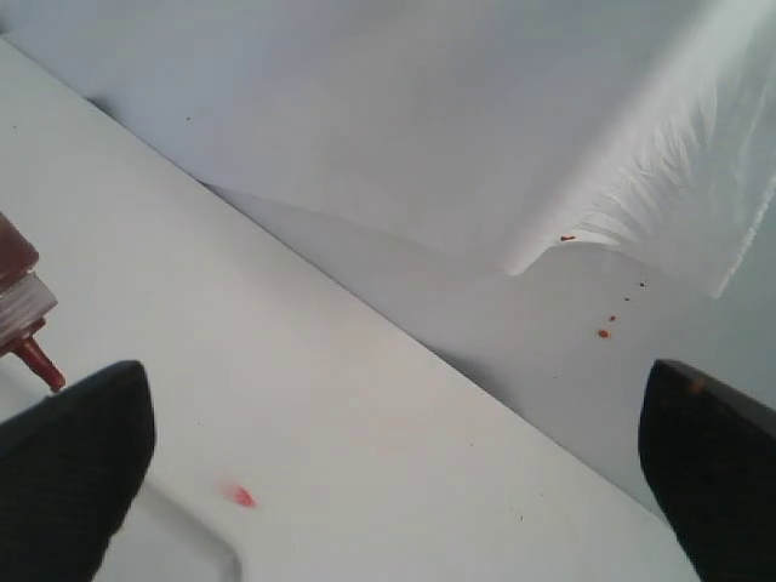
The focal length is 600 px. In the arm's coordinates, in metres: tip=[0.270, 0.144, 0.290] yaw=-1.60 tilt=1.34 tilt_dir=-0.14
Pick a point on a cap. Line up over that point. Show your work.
Cap: at (18, 304)
Where the gripper would land: below the picture
Offset right in the picture ~ -0.119 m
Offset up in the picture ~ 0.144 m
Picture right, in the arm's axes = (cos(yaw), sin(yaw)) = (cos(-1.60), sin(-1.60)) = (-0.029, -1.000)
Picture up, in the arm's axes = (-sin(yaw), cos(yaw)) = (1.000, -0.029)
Move = offset right * picture right + offset up * picture up = -0.119 * (-0.029, -1.000) + 0.144 * (1.000, -0.029) = (0.147, 0.115) m
Target = tip + move = (0.270, 0.144) + (0.147, 0.115) = (0.417, 0.259) m
Distance to move = sqrt(0.147**2 + 0.115**2) = 0.187 m
Lined up before the move (within 0.02 m)? 0.187 >= 0.02, so no
